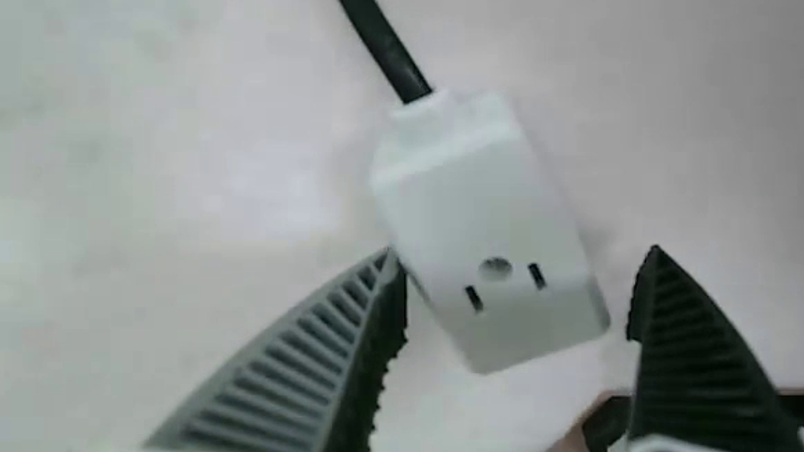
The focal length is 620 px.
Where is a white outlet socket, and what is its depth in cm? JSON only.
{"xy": [486, 230], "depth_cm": 11.1}
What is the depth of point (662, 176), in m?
0.124
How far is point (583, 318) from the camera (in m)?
0.119
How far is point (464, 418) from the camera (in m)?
0.155
